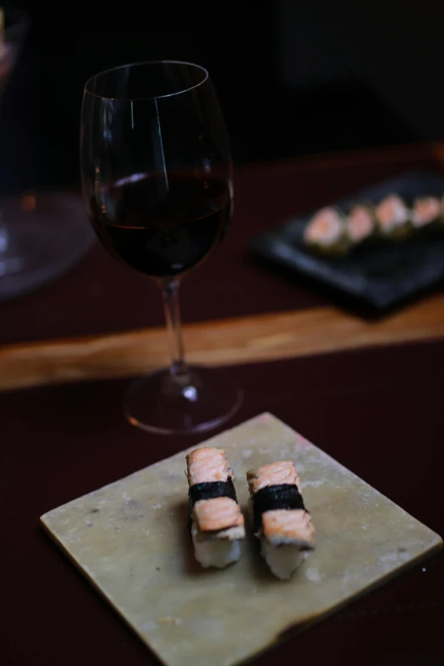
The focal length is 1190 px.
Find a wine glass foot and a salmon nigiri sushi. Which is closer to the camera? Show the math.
Wine glass foot: pixel (182, 401), depth ≈ 71.7 cm
Salmon nigiri sushi: pixel (213, 509), depth ≈ 56.1 cm
Compare the depths: 56.1 < 71.7
Closer to the camera: salmon nigiri sushi
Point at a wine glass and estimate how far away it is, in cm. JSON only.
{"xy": [162, 213], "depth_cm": 65.0}
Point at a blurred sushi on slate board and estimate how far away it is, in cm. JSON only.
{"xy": [327, 232], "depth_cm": 85.6}
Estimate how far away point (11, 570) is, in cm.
59.6
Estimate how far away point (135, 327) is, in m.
0.808
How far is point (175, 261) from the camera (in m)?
0.670
